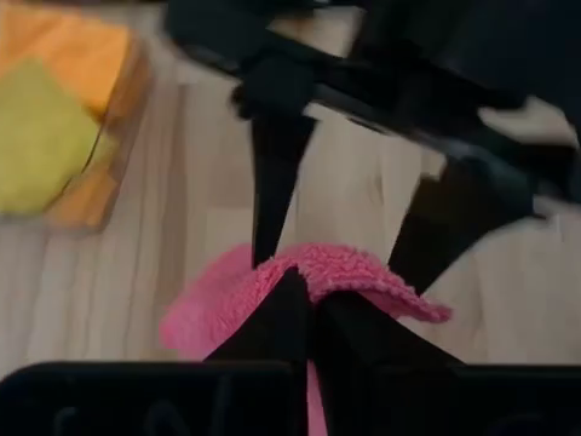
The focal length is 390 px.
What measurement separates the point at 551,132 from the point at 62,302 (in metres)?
0.545

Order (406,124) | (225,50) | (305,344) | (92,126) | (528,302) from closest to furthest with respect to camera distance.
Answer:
1. (305,344)
2. (225,50)
3. (406,124)
4. (92,126)
5. (528,302)

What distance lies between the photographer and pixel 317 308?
8.7 centimetres

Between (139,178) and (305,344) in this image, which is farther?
(139,178)

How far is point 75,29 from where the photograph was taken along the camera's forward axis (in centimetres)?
38.7

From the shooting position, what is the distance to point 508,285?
394 millimetres

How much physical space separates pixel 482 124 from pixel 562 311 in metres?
0.330

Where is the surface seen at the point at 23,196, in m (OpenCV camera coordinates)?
(-0.216, -0.017, 0.307)

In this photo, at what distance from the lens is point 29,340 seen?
14.06 inches

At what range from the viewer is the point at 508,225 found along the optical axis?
15.5cm

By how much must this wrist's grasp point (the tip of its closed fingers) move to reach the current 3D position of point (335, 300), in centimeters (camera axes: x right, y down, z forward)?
(0.3, -0.3, -2.6)

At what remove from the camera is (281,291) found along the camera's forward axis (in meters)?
0.087

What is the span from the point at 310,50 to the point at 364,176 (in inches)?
11.89

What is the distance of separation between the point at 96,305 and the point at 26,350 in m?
0.074

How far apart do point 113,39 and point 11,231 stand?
0.220m

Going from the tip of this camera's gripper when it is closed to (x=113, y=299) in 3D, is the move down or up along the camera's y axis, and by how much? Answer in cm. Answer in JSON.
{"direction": "down", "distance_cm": 5.9}

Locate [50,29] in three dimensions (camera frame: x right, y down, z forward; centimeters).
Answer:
(-24.2, -19.0, 38.5)

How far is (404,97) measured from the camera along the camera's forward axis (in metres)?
0.144

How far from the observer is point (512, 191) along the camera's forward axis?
5.79 inches

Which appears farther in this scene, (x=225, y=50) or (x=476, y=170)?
(x=476, y=170)

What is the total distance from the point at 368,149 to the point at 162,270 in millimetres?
251

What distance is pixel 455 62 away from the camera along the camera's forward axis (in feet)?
0.386

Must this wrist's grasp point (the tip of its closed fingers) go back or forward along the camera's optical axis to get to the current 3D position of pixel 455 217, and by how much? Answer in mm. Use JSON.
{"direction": "forward", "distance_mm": 52}

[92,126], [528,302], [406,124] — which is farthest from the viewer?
[528,302]

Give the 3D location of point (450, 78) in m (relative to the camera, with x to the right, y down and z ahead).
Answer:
(0.057, -0.050, 0.141)

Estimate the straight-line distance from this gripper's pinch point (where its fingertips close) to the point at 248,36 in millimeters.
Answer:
78

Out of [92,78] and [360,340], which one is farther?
[92,78]
